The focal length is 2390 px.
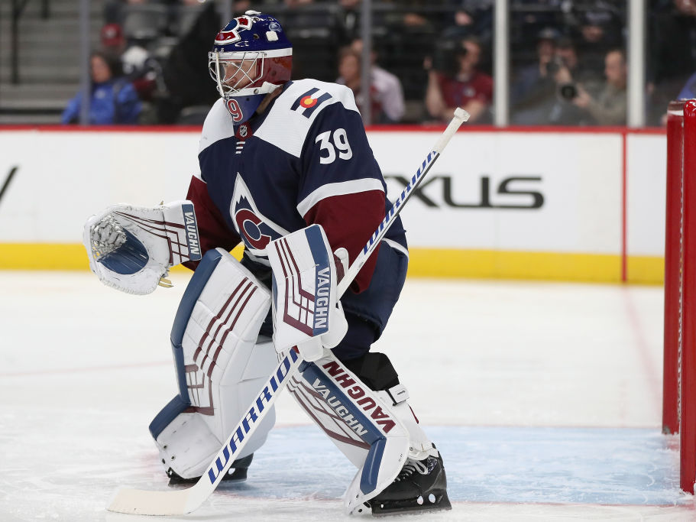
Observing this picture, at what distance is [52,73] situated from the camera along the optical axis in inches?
635

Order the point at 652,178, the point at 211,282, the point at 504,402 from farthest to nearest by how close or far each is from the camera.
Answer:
the point at 652,178
the point at 504,402
the point at 211,282

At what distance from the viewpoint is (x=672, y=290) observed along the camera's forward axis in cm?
650

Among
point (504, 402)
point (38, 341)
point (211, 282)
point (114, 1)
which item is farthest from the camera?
point (114, 1)

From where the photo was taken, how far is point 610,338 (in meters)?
9.53

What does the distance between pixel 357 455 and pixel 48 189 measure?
8.56 m

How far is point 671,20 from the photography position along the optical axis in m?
12.7

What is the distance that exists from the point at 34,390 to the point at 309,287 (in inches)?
124

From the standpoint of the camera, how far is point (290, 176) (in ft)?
16.5

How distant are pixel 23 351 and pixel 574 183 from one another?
4.41 meters

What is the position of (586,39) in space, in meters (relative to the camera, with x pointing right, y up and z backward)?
(1.30, 1.21, -13.06)

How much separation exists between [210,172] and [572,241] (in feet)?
24.4

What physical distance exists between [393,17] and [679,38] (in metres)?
1.80

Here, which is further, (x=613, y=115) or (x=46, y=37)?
(x=46, y=37)

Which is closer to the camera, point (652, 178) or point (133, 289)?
point (133, 289)

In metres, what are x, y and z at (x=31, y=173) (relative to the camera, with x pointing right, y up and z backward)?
(-1.77, 0.49, -13.42)

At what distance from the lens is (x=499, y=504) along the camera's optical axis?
5.24 meters

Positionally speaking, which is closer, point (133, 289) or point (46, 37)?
point (133, 289)

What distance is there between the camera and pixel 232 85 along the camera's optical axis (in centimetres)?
512

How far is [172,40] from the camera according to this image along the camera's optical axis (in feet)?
47.2

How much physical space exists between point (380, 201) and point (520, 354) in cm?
407

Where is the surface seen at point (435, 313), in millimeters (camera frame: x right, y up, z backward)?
(391, -236, -10717)

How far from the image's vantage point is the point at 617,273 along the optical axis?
12.5m
